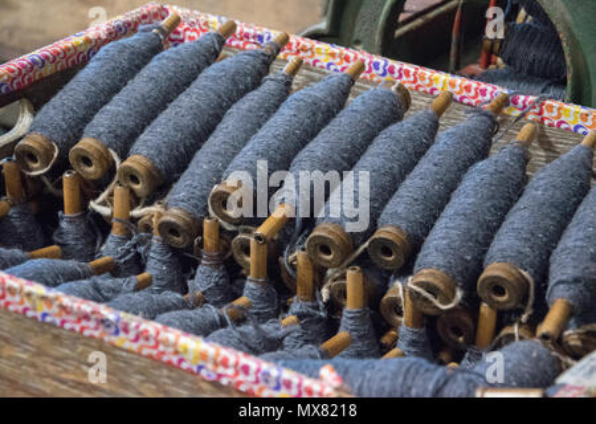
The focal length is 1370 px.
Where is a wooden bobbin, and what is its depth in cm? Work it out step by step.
Location: (502, 286)
Edges: (480, 278), (526, 294)
Size in the image = sqrt((526 - 480)**2 + (294 - 278)**2) = 49 px
Physical size ~ 3.1 cm
Depth = focal length * physical size / size in the image = 1370 * 3.1 / 49 = 86.7 cm
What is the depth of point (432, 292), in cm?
89.0
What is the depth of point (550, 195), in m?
0.924
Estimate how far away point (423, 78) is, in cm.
110.6
